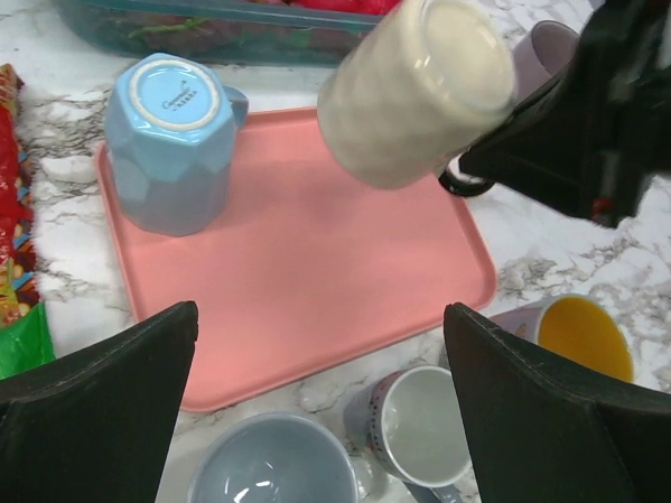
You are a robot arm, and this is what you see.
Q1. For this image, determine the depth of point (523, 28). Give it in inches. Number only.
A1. 23.1

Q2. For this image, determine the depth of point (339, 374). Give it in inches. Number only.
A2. 13.3

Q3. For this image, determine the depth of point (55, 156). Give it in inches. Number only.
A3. 12.7

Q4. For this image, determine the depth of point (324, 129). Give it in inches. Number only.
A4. 10.3

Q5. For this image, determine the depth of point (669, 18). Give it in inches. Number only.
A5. 6.0

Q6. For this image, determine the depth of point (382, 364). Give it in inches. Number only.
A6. 13.9

